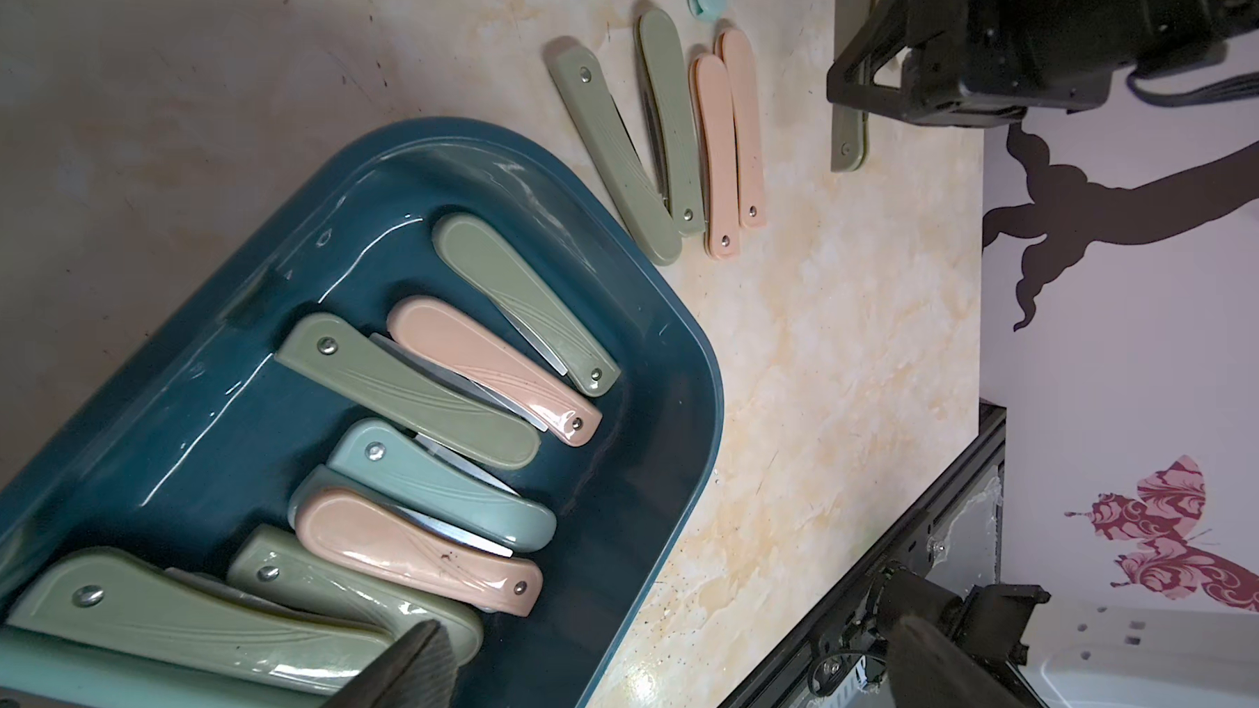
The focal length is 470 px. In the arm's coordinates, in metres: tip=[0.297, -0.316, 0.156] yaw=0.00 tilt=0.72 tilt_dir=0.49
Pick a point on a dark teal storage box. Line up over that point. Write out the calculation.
Dark teal storage box: pixel (179, 461)
Spot straight below the gripper: (475, 481)
Offset right in the image ≈ -0.087 m
Offset up in the image ≈ 0.022 m
Image right, in the arm's axes = (cos(yaw), sin(yaw)) = (cos(0.00), sin(0.00)) = (1.000, 0.000)
Image up, in the arm's axes = (-sin(yaw), cos(yaw)) = (0.000, 1.000)
Move = offset right × image right + offset up × image up = -0.087 × (1.000, 0.000) + 0.022 × (0.000, 1.000) = (-0.087, 0.022) m
Goal = tip + move = (0.297, -0.316) + (-0.087, 0.022) = (0.210, -0.294) m
Distance to move = √((-0.087)² + 0.022²) = 0.090 m
Lined up to begin with (within 0.02 m)? 0.090 ≥ 0.02, so no
